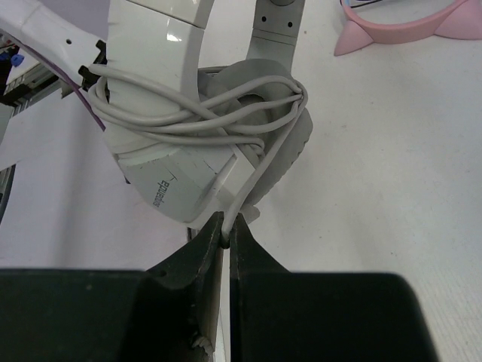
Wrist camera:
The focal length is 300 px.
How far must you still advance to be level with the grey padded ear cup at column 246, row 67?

Estimated 13.3 cm.

